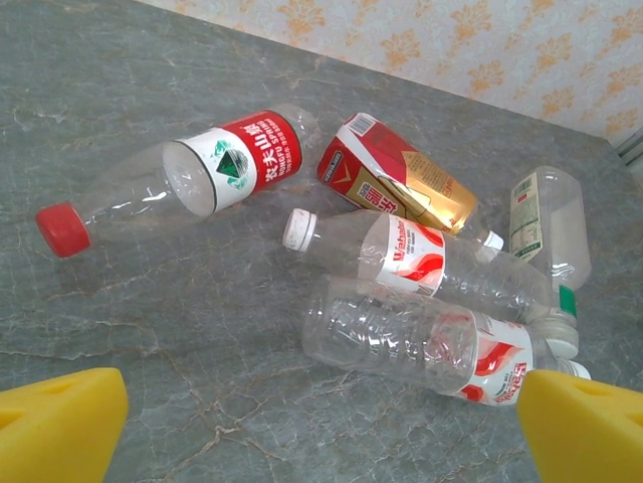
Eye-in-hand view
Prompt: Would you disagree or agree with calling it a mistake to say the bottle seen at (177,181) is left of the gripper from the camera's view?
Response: disagree

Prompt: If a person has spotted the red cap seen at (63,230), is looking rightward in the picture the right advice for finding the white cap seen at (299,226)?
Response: yes

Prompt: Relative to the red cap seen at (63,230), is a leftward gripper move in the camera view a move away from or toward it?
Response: toward

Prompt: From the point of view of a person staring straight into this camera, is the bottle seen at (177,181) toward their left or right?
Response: right

